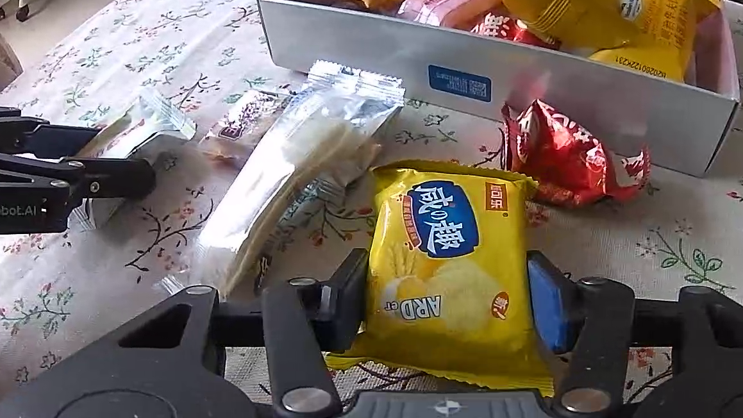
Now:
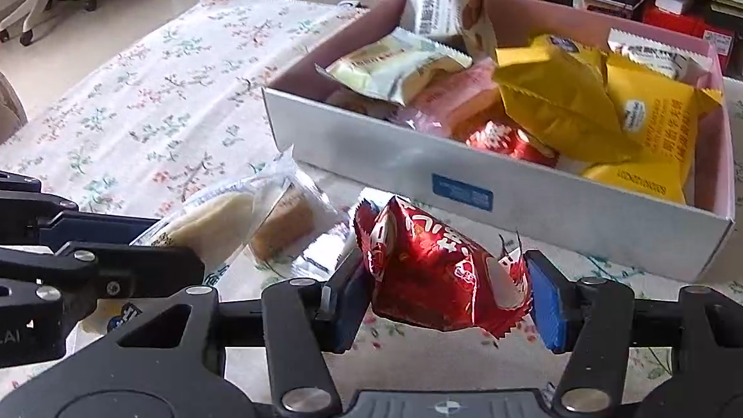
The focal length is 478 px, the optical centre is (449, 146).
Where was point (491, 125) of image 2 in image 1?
[489, 17]
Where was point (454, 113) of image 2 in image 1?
[452, 13]
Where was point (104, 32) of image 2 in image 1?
[100, 1]
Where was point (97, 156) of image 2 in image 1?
[92, 89]
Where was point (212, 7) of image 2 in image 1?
out of view
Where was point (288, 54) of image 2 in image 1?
out of view
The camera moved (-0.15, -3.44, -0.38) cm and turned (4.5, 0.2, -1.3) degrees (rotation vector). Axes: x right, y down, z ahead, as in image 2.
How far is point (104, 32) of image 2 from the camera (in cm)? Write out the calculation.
Match in image 1: (100, 1)
Lens distortion: too large to triangulate
Estimated depth ≈ 131.7 cm
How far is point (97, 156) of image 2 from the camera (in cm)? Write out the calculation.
Match in image 1: (92, 89)
Lens distortion: too large to triangulate
Estimated depth ≈ 28.7 cm
